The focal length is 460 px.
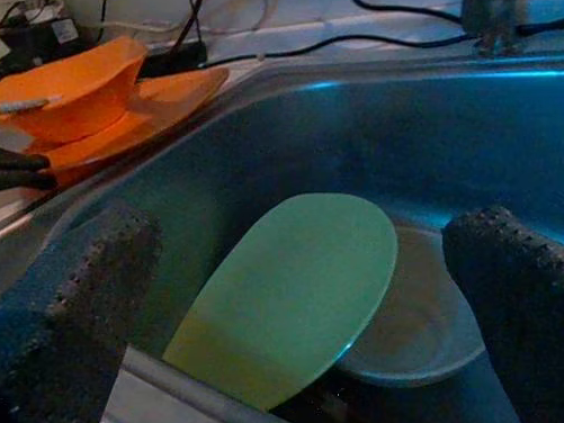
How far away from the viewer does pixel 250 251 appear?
455mm

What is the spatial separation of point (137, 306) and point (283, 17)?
0.573 meters

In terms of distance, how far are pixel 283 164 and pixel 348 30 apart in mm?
189

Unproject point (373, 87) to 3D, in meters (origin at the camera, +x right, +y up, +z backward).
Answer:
(0.095, 0.130, -0.462)

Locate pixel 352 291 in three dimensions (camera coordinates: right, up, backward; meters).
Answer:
(0.049, -0.056, -0.319)

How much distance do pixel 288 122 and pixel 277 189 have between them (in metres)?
0.079

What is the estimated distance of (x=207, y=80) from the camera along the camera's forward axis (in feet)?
1.558

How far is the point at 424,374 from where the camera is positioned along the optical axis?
1.052 ft

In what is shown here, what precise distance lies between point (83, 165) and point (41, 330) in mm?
367

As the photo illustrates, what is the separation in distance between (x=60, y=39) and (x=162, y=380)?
2.519 feet

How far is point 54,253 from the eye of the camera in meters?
0.075

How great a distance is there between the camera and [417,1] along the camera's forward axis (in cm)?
48.3

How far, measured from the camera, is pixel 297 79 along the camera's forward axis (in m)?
0.512

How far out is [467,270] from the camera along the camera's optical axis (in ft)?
0.311

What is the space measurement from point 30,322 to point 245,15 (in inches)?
24.72

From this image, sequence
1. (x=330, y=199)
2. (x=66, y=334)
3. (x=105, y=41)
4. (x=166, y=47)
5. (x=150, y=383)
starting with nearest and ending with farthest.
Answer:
(x=66, y=334) < (x=150, y=383) < (x=330, y=199) < (x=166, y=47) < (x=105, y=41)

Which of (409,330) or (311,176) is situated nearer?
(409,330)

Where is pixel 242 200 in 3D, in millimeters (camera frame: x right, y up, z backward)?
(-44, 12, -503)

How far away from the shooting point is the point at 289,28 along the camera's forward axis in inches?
23.11

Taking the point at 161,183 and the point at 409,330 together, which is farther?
the point at 161,183

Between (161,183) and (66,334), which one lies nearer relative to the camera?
(66,334)

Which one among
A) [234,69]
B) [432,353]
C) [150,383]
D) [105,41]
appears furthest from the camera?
[105,41]

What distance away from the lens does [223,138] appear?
47.7cm
